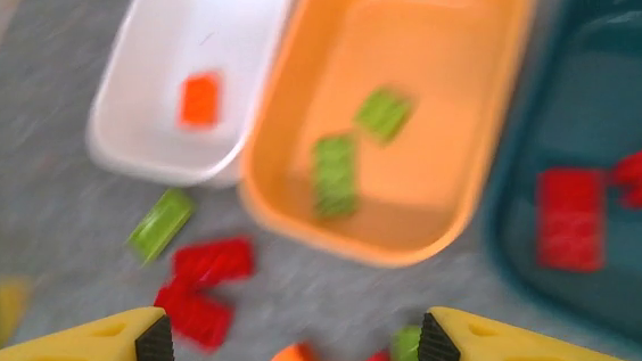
Operator: Which horizontal direction in the frame leads the orange tub at <428, 16> to the white tub at <216, 16>?
Robot: Left
Operator: To reach the teal tub at <586, 107>, which way would the white tub at <216, 16> need to slide across the image, right or left?
Robot: Right
Operator: To reach where the teal tub at <586, 107> sits, must the white tub at <216, 16> move closer to the camera or farther from the camera?
Robot: Closer
Operator: To get the teal tub at <586, 107> to the orange tub at <428, 16>, which way does it have to go in the frame: down or up?
Robot: Up
Operator: To get the white tub at <216, 16> to the teal tub at <586, 107>, which way does it have to go in the frame: down or up?
Robot: Down
